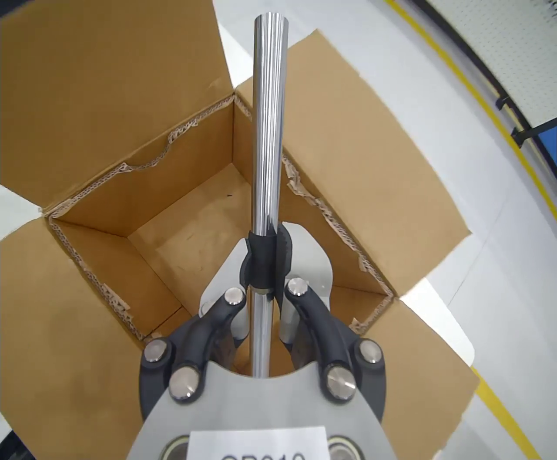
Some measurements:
Euclidean point x=281, y=197–point x=74, y=85 (centimetres) = 24.2
which nearer point x=343, y=23 vs point x=289, y=289 = point x=289, y=289
point x=479, y=69 z distance from camera (centimetres) = 135.2
point x=48, y=287 depth (centimetres) = 17.2
